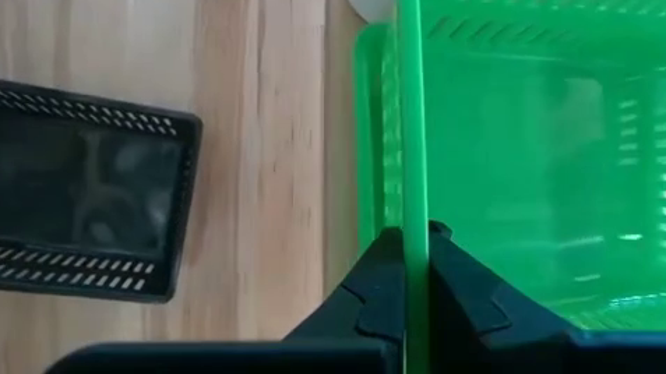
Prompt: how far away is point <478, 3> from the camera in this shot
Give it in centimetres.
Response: 14.6 centimetres

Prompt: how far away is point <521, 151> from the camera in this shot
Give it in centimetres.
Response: 19.1 centimetres

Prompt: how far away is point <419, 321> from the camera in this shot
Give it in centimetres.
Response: 8.8 centimetres

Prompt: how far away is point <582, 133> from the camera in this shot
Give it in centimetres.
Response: 19.6 centimetres

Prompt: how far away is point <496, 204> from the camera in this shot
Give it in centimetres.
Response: 18.9 centimetres

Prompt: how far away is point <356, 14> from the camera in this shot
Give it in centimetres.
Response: 19.3 centimetres

